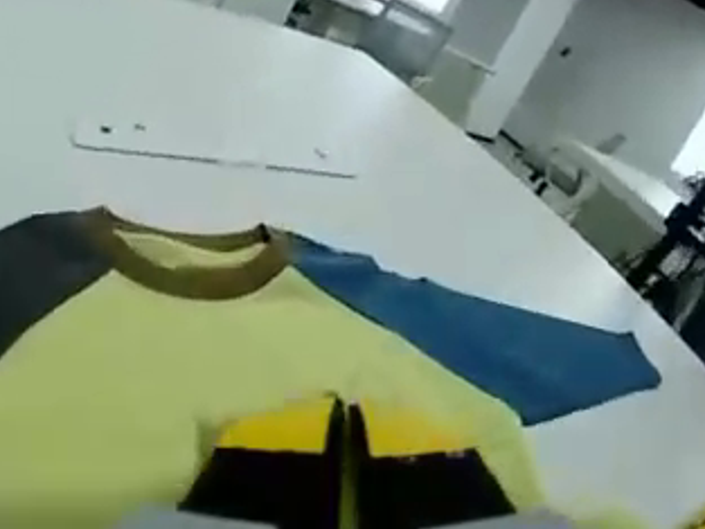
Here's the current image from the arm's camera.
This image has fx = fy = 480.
What's the z-distance of the collar at (190,264) from the camera in m? Roughly is fine. -> Somewhere near 0.28m.
Is it more than 0.2m from the camera to the spot at pixel (323,442)? Write 1 for yes and 0 for no. -> 0
what depth is the spot at pixel (656,160) at
Use m. Roughly is fine. -> Roughly 4.09m from the viewpoint.
